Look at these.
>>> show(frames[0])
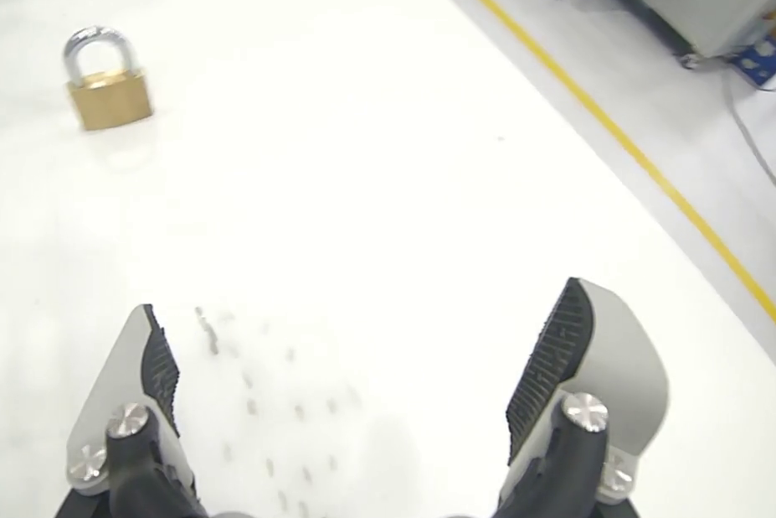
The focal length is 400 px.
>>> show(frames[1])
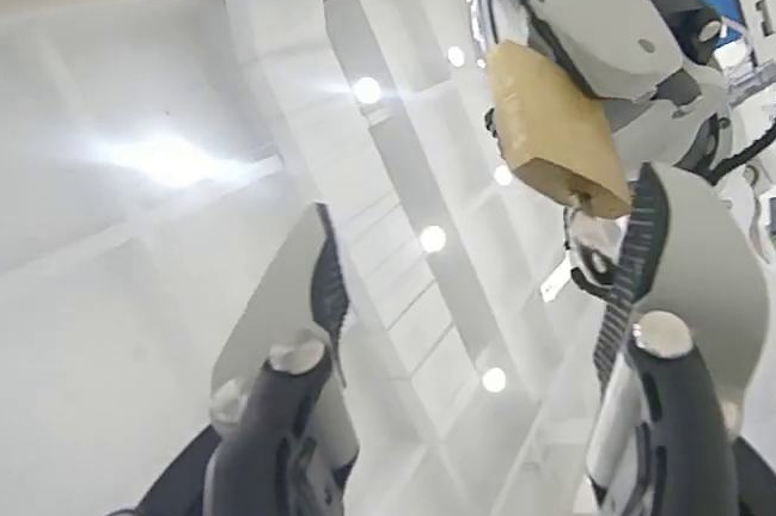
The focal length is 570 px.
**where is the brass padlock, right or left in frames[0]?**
left

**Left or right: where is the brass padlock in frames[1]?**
right

